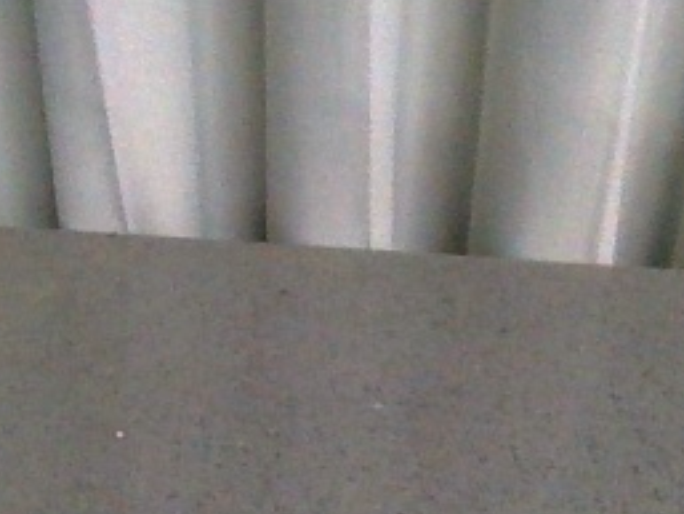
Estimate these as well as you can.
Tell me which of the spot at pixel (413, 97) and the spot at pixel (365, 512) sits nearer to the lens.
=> spot at pixel (365, 512)
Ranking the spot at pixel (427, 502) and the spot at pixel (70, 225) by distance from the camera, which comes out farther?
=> spot at pixel (70, 225)
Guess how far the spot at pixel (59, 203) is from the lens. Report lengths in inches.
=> 27.0
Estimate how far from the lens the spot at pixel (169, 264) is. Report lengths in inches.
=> 26.2
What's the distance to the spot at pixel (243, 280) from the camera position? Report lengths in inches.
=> 25.6
